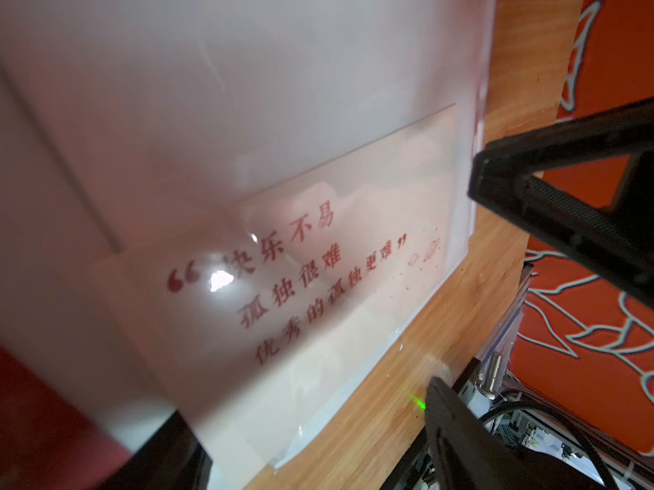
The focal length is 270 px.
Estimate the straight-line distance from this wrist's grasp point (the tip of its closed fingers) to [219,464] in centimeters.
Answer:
5.3

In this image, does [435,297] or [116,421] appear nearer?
[116,421]

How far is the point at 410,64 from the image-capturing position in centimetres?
10.4

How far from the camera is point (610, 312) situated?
0.427 meters

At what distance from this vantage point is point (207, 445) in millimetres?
99

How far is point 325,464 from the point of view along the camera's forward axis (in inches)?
7.03

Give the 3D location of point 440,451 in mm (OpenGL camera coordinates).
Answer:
(35, -59, -87)

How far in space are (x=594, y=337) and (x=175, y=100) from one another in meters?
0.638

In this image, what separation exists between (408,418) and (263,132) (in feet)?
0.906

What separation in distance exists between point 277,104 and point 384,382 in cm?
18.9

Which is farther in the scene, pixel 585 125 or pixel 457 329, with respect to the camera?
pixel 457 329

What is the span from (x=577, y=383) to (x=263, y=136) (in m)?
0.693

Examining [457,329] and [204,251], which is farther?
[457,329]

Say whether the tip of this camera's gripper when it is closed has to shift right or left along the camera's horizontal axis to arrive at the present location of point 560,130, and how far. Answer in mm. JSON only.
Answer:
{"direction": "right", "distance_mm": 71}

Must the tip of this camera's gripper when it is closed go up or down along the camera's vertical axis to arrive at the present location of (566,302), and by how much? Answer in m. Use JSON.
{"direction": "down", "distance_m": 0.042}

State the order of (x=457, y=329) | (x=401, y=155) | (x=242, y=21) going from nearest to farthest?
(x=242, y=21), (x=401, y=155), (x=457, y=329)

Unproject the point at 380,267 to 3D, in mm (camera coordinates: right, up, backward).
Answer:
(27, -11, -142)

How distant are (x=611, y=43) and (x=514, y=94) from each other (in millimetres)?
235

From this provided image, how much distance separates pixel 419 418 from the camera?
281 millimetres

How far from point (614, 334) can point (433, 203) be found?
49.8 centimetres

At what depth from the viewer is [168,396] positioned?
88 millimetres

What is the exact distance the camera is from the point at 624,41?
30.8cm

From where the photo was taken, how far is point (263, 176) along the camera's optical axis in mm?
82

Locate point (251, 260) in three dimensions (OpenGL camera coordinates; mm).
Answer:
(-25, -5, -91)

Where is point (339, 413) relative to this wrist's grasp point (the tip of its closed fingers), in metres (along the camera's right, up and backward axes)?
(0.009, -0.048, -0.073)

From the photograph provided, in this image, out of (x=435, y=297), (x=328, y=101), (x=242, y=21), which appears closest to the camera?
(x=242, y=21)

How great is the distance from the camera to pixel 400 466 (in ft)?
0.926
